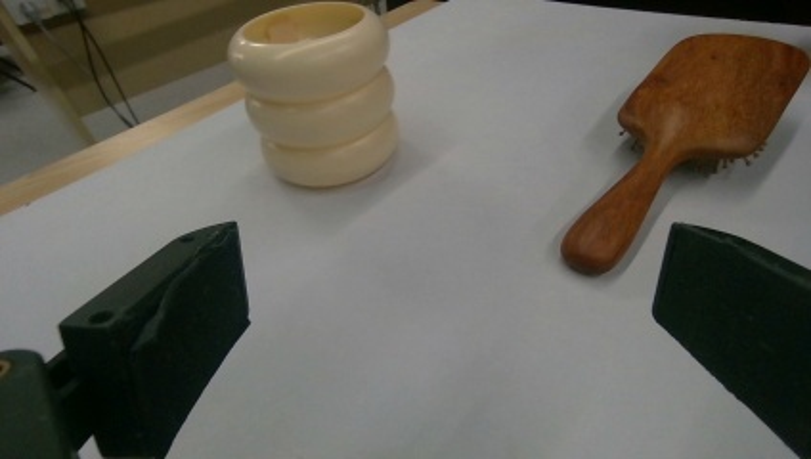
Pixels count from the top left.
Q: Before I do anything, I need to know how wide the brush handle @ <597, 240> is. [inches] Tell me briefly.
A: The true width of the brush handle @ <597, 240> is 1.0 inches.
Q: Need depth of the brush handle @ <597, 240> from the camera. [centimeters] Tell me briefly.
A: Relative to the camera, the brush handle @ <597, 240> sits at a depth of 21.7 centimeters.
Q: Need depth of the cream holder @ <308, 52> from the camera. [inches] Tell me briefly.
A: Measured from the camera, the cream holder @ <308, 52> is 9.3 inches away.
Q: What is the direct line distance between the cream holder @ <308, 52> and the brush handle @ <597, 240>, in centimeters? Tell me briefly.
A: The distance from the cream holder @ <308, 52> to the brush handle @ <597, 240> is 18.9 centimeters.
